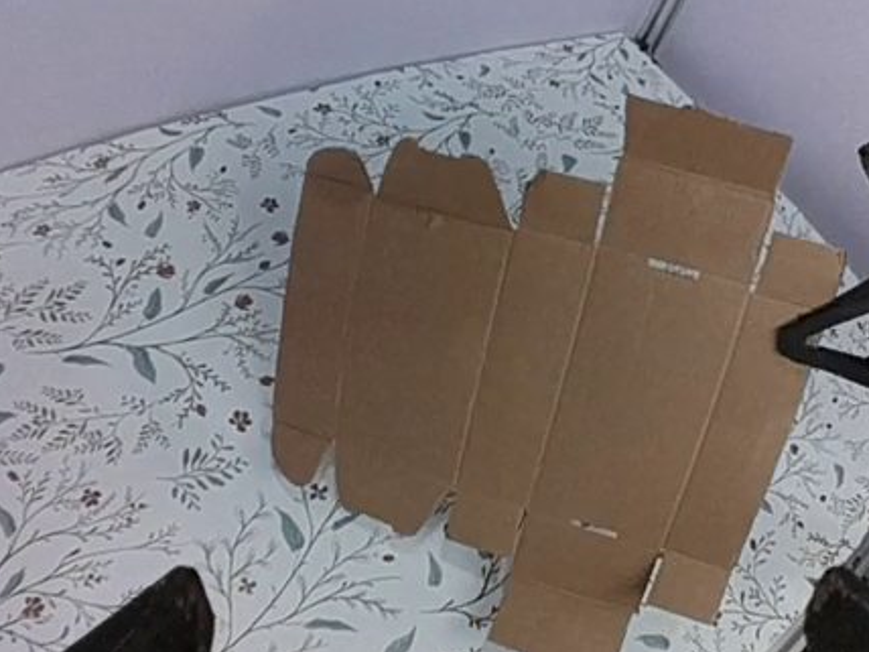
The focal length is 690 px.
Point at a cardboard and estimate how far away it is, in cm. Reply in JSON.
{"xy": [579, 374], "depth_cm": 39.0}
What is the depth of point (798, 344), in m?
0.362
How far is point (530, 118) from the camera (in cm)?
79.4
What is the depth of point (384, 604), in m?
0.432
